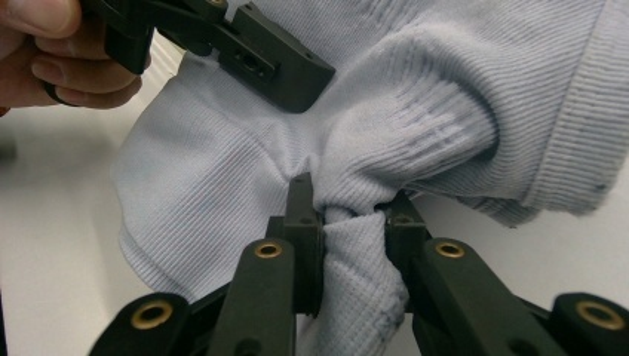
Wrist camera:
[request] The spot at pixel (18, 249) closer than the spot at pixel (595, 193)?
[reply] No
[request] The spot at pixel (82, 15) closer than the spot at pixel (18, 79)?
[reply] Yes
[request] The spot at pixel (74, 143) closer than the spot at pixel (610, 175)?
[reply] No
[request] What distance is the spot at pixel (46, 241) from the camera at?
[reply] 6.6 inches
